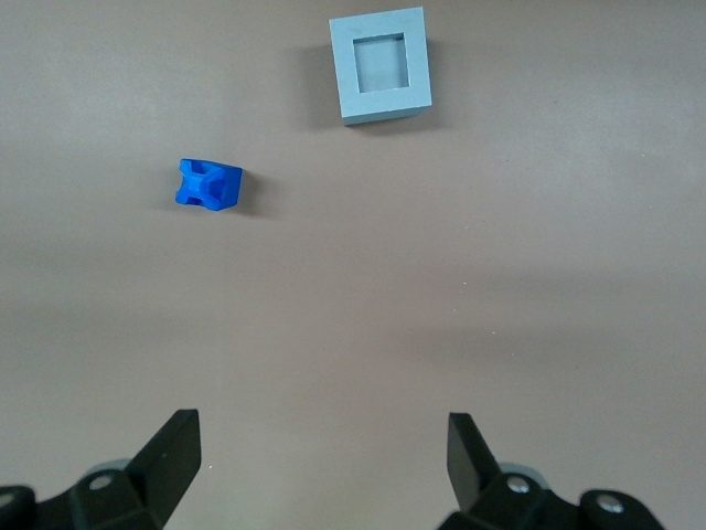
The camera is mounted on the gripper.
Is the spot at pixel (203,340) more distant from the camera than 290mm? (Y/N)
Y
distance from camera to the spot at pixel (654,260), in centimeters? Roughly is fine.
53cm
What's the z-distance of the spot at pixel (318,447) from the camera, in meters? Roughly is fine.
0.58m
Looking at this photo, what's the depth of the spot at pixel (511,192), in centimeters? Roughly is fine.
51cm
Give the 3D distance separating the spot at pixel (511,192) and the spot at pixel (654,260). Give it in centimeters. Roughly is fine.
21cm
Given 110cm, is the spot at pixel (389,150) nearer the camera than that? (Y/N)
Y
